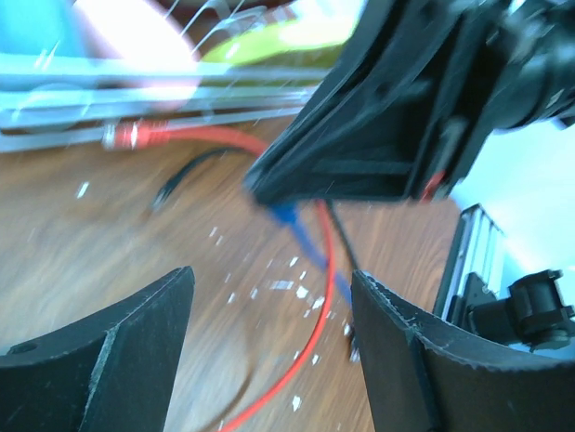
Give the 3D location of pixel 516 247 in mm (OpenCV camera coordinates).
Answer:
(489, 67, 759)

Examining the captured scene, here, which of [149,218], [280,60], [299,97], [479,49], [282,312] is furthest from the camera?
[299,97]

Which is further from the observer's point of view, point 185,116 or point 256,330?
point 185,116

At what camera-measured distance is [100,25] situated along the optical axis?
293 millimetres

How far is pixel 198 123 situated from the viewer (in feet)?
1.330

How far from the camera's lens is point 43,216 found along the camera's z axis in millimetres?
280

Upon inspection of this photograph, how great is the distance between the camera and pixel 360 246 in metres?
0.483

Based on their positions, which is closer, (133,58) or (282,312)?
(133,58)

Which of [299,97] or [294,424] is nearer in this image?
[294,424]

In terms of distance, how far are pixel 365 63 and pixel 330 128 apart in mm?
32

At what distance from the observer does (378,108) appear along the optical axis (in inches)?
5.92

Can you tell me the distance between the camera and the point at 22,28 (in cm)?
23.4

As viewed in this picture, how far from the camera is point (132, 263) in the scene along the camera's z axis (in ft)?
0.998

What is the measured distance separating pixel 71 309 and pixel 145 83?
0.178 m

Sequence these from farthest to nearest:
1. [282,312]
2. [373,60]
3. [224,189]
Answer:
1. [224,189]
2. [282,312]
3. [373,60]

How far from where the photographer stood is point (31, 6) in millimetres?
240

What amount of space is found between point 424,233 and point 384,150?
45.5cm

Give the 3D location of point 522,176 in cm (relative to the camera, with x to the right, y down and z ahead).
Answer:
(44.6, -7.6, 67.6)

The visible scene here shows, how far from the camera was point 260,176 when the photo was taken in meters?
0.184

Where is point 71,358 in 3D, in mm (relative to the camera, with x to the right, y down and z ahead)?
(-40, 26, 66)

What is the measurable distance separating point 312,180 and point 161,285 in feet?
0.312

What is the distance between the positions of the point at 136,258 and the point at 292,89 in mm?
248

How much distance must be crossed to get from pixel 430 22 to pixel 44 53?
0.244 metres
